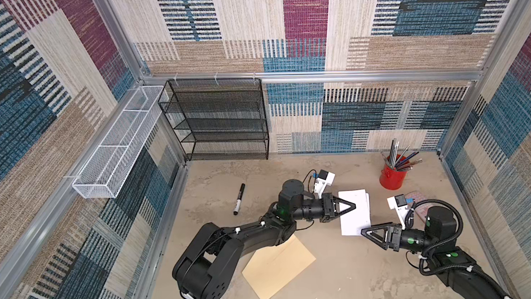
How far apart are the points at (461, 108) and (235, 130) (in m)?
0.917
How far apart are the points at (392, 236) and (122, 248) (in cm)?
81.2
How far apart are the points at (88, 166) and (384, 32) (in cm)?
92.3
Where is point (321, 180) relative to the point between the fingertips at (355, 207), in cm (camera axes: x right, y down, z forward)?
-9.7, -7.7, 0.6
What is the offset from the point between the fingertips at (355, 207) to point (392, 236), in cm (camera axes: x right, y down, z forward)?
7.6, 6.5, -9.8
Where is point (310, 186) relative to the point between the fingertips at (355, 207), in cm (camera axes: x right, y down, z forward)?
-12.8, -6.1, 2.7
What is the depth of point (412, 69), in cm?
95.9
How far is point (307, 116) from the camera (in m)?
1.115
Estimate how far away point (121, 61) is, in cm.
86.5
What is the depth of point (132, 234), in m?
0.899
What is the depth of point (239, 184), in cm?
112.2
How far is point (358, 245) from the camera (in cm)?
95.3
